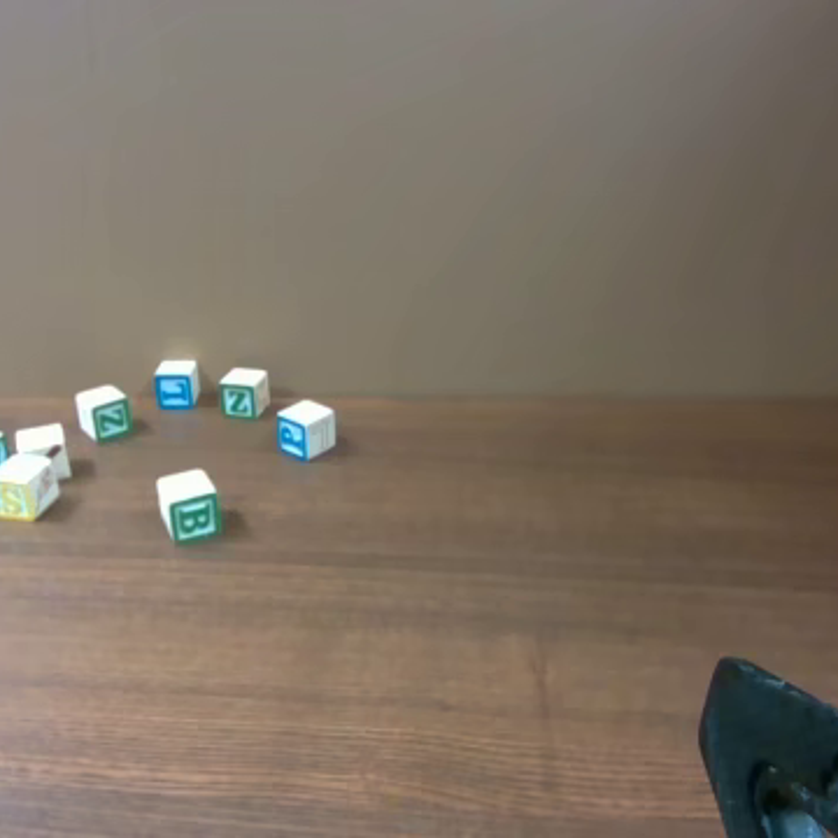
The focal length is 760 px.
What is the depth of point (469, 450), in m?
0.542
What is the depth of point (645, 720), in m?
0.321
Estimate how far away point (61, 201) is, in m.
0.583
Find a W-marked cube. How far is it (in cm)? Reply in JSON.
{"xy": [189, 496], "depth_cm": 44.0}
